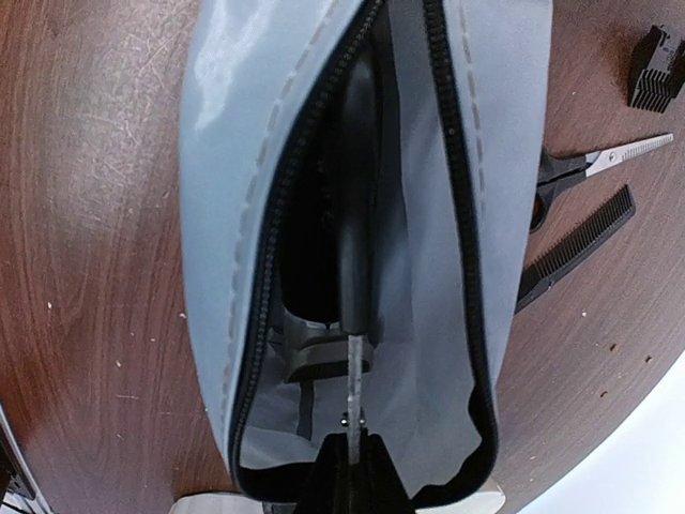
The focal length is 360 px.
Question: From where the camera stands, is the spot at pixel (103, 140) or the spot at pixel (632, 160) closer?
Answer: the spot at pixel (103, 140)

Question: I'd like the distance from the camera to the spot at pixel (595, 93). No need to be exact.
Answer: 0.15 metres

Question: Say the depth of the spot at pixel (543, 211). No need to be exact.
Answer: 0.17 metres

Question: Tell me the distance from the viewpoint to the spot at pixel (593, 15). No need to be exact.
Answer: 0.13 metres

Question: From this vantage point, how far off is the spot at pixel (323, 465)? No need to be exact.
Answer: 0.07 metres

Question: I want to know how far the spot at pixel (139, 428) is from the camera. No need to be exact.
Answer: 0.22 metres

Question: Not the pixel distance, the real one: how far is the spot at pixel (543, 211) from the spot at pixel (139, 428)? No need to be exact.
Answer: 0.30 metres

